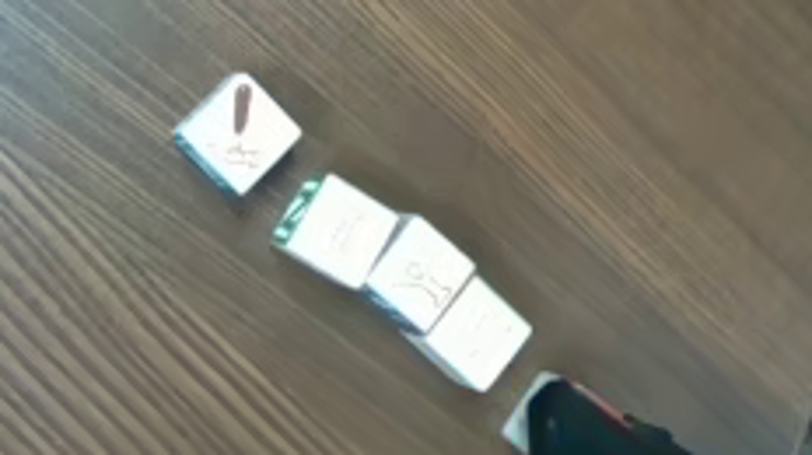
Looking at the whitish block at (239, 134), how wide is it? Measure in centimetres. about 3.1 cm
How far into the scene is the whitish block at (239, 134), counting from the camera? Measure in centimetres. about 38.2 cm
